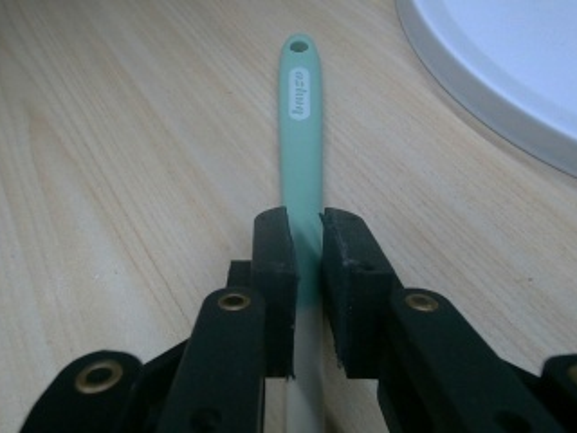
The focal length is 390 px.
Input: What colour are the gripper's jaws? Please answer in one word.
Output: Black
Input: Work out how far the surface at (152,87) is from the camera's viewpoint. In centimeters, please. No need to be exact. Don't use digits.
Output: Fifteen centimetres
Input: Give me the depth of the surface at (485,210). In centimeters, please. No need to be exact. Don't use digits.
Output: Twelve centimetres
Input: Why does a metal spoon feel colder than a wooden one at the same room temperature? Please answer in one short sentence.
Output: Metal conducts heat away from the skin faster than wood does.
Input: i need the depth for the surface at (164,46)
In centimeters, please. No need to be exact. Don't use digits.
Output: Sixteen centimetres
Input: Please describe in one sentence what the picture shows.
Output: A robotic gripper is positioned around a long utensil handle that lies on a wood-grain surface, with part of a rounded object visible in the upper right corner.
Input: I'd like the distance from the camera to the spatula handle at (300,118). In centimeters, please. No need to be exact. Don't use digits.
Output: Thirteen centimetres
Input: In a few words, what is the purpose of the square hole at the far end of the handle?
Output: The hole is round, probably for hanging.
